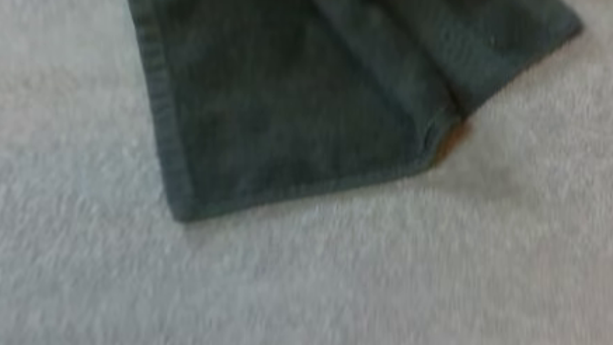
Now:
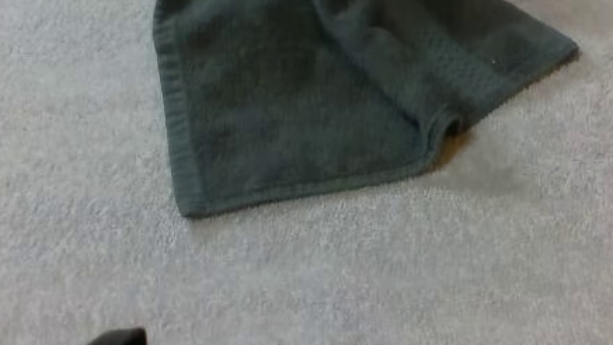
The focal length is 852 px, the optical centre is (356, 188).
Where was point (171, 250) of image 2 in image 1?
[167, 256]
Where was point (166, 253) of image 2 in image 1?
[162, 258]
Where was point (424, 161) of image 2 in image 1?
[420, 162]
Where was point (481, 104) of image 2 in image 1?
[479, 91]
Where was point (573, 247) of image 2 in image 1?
[568, 260]
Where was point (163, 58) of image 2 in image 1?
[141, 29]
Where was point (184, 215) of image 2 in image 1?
[177, 218]
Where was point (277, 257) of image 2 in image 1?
[273, 266]
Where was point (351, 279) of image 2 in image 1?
[348, 293]
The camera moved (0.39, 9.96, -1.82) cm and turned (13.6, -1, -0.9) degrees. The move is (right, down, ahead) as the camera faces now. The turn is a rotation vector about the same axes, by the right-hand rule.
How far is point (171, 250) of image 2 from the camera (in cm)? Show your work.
Same point in image 1: (167, 256)
Lens distortion: small
Without the rotation = (167, 256) rotated by (-13.6, 1, 0.9) degrees = (171, 464)
Disparity in y = 464 − 250 = 214 px
Pixels from centre = 464 − 188 = 276 px
Depth = (focal length × move down − pixels from centre × move ahead) / disparity = (852 × 9.96 − 276 × (-1.82)) / 214 = (8485.92 − (-502.32)) / 214 = 8988.24 / 214 = 42.0 cm
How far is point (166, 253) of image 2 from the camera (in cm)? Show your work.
Same point in image 1: (162, 258)
Lens distortion: small
Without the rotation = (162, 258) rotated by (-13.6, 1, 0.9) degrees = (166, 466)
Disparity in y = 466 − 253 = 213 px
Pixels from centre = 466 − 188 = 278 px
Depth = (focal length × move down − pixels from centre × move ahead) / disparity = (852 × 9.96 − 278 × (-1.82)) / 213 = (8485.92 − (-505.96)) / 213 = 8991.88 / 213 = 42.2 cm
